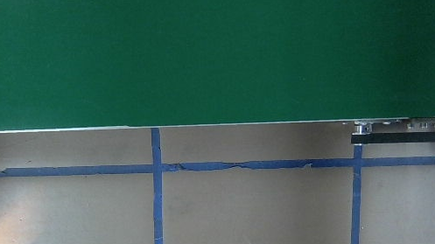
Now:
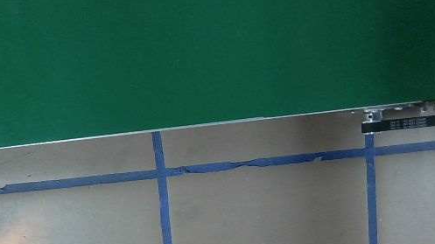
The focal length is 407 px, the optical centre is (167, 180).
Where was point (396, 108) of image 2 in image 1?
[385, 122]
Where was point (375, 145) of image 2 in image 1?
[363, 156]
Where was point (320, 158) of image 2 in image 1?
[310, 165]
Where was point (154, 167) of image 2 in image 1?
[151, 162]
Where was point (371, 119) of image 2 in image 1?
[361, 131]
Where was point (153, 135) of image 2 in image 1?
[152, 130]
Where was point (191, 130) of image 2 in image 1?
[189, 129]
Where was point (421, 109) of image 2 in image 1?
[408, 125]
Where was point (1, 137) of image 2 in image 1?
[6, 122]
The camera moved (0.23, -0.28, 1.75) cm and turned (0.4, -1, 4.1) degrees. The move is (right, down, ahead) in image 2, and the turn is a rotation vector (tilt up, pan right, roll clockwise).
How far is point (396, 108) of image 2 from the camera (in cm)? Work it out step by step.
In image 1: (385, 122)
Lens distortion: small
Without the rotation = (385, 122) rotated by (-0.4, 1, -4.1) degrees = (389, 109)
Shift in x = 389 - 396 = -7 px, too small to triangulate
Depth ≈ 38.9 cm
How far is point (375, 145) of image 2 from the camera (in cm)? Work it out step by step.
In image 1: (363, 156)
Lens distortion: small
Without the rotation = (363, 156) rotated by (-0.4, 1, -4.1) degrees = (370, 144)
Shift in x = 370 - 375 = -5 px, too small to triangulate
Depth ≈ 45.5 cm
